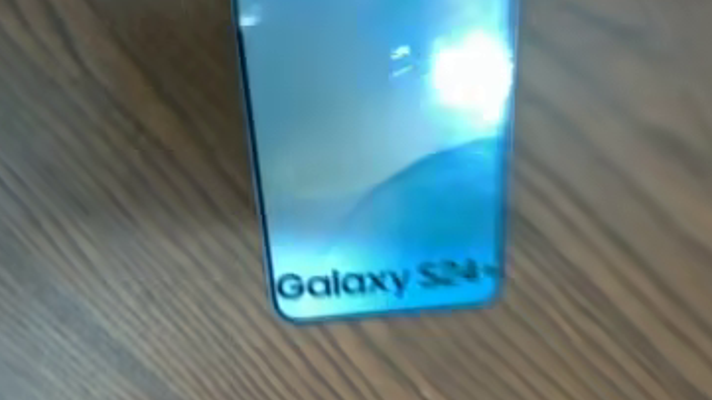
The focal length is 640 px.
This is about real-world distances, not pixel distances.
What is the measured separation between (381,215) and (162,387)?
0.331 feet

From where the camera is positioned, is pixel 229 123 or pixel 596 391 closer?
pixel 229 123

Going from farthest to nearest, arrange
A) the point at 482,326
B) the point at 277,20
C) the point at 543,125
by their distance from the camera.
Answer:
the point at 482,326 > the point at 543,125 > the point at 277,20

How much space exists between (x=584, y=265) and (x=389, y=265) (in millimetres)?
70

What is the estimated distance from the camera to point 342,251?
0.653ft

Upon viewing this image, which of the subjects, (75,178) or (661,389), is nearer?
(75,178)

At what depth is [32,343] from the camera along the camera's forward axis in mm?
212

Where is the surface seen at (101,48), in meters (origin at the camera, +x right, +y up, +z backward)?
(-0.071, 0.042, -0.183)

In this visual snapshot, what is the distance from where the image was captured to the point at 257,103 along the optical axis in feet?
0.598

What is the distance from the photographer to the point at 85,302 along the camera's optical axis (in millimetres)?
208

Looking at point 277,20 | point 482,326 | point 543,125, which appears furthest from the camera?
point 482,326

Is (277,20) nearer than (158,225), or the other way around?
(277,20)

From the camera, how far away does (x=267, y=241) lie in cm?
19.7

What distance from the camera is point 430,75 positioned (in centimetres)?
18.3

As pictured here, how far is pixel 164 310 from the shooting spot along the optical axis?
8.33 inches

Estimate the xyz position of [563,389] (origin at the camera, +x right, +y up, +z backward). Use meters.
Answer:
(0.078, -0.071, -0.235)

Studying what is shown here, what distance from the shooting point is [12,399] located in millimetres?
218

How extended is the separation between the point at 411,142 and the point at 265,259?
57 mm

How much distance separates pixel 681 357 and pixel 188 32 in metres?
0.205

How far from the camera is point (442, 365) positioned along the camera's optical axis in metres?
0.227

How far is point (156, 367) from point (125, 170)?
7.1cm

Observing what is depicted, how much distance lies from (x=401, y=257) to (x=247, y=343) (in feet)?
0.206

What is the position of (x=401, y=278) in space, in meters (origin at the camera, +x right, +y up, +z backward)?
(0.014, -0.025, -0.204)
